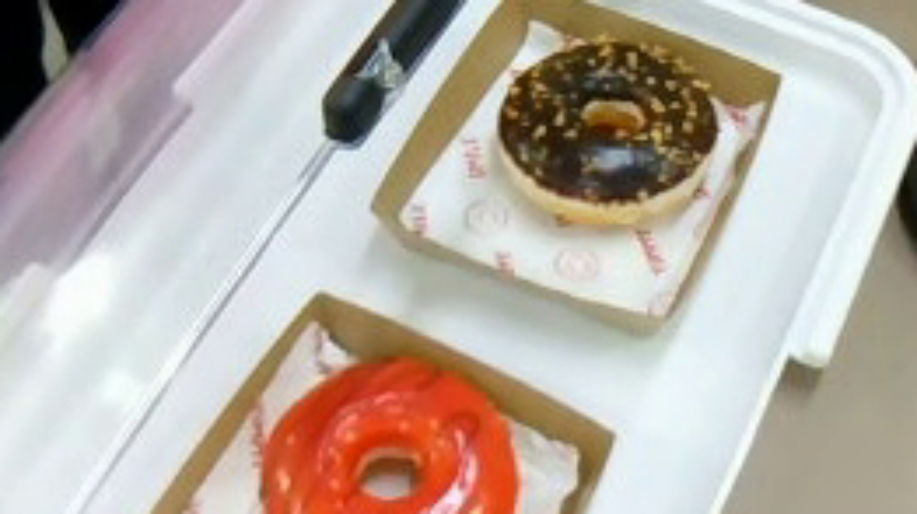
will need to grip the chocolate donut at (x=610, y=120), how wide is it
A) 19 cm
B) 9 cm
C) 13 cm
B
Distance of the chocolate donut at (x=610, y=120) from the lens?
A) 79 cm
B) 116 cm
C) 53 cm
C
